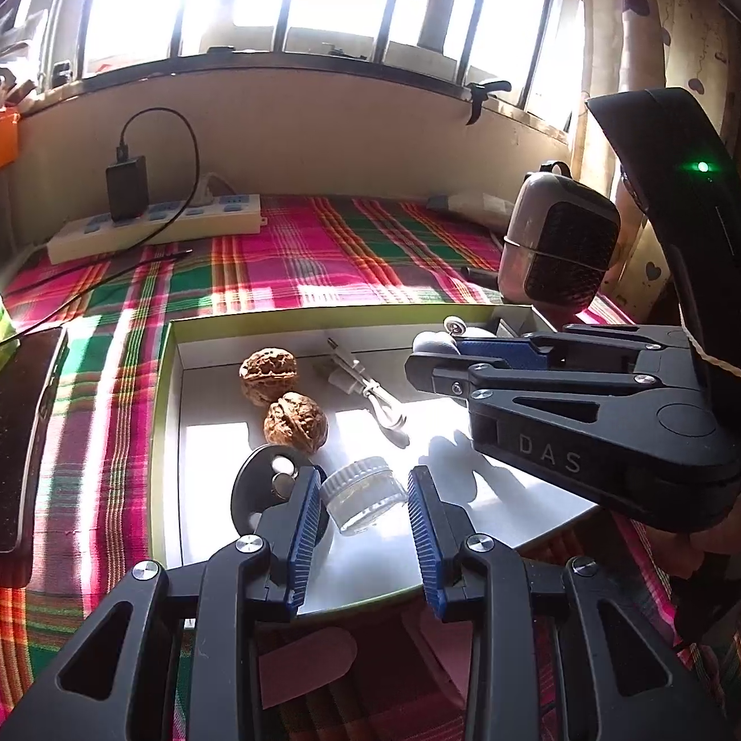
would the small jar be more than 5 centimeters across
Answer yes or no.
no
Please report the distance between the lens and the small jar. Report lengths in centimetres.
11.0 centimeters
